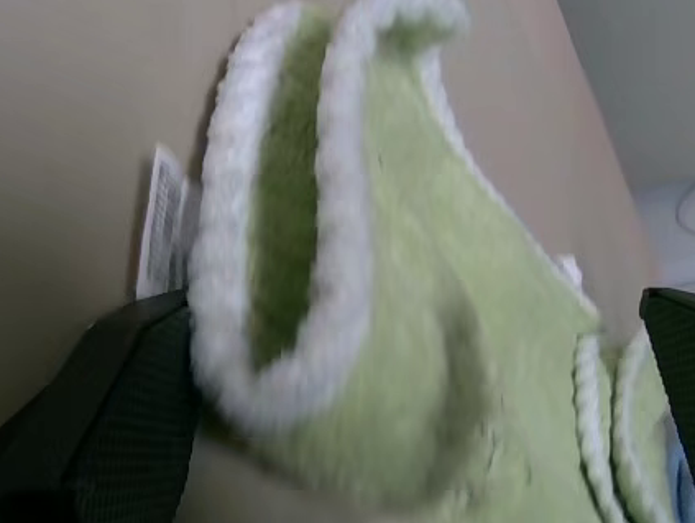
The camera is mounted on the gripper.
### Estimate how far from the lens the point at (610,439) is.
Estimated at 0.251 m.

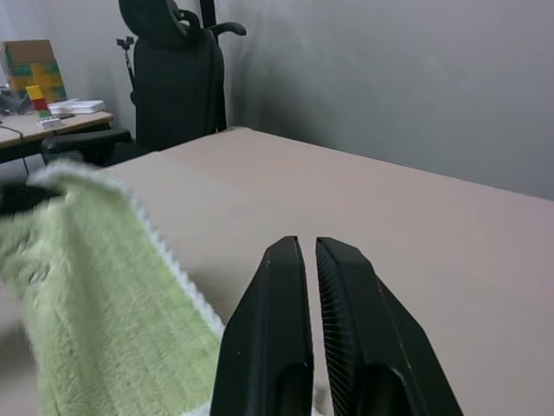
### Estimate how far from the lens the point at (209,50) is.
Estimated at 0.871 m.

